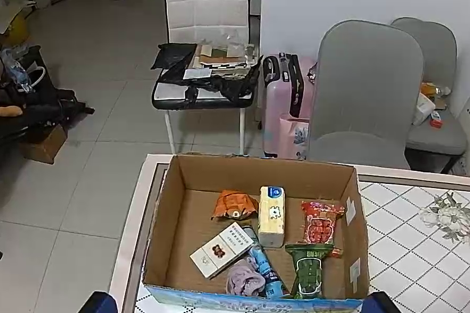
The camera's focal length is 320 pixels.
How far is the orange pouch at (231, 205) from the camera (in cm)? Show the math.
Real size ≈ 8.0 cm
Edges: (215, 204), (258, 207)
Size in pixels = √((258 - 215)² + (207 - 204)²) = 43 px
Distance = focal length · real size / size in pixels = 320 · 8.0 / 43 = 59.5 cm
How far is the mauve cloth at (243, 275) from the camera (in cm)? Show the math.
Real size ≈ 6.0 cm
Edges: (227, 274), (264, 278)
Size in pixels = √((264 - 227)² + (278 - 274)²) = 37 px
Distance = focal length · real size / size in pixels = 320 · 6.0 / 37 = 51.9 cm
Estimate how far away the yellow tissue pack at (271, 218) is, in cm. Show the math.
Real size ≈ 11.3 cm
Edges: (270, 247), (273, 186)
Size in pixels = √((273 - 270)² + (247 - 186)²) = 61 px
Distance = focal length · real size / size in pixels = 320 · 11.3 / 61 = 59.3 cm
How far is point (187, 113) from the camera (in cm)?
187.6
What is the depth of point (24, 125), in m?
1.476
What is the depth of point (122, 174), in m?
1.639
